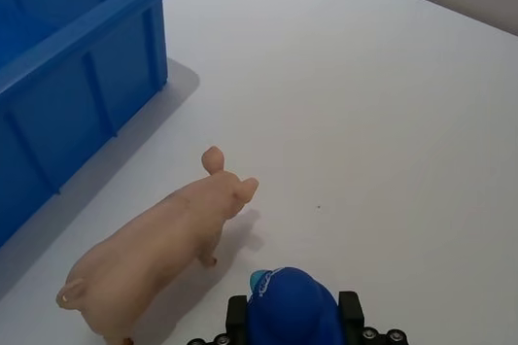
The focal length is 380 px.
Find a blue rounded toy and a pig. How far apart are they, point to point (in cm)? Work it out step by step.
Blue rounded toy: at (294, 335), depth ~ 14.6 cm
Pig: at (159, 248), depth ~ 14.3 cm
Gap across the image ~ 6.1 cm
Depth gap = 14.6 - 14.3 = 0.3 cm
Straight-line distance = sqrt(gap across the image**2 + depth gap**2) = sqrt(6.1**2 + 0.3**2) = 6.1 cm
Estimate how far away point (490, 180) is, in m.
0.26
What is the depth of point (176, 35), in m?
0.29
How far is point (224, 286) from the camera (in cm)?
18.9
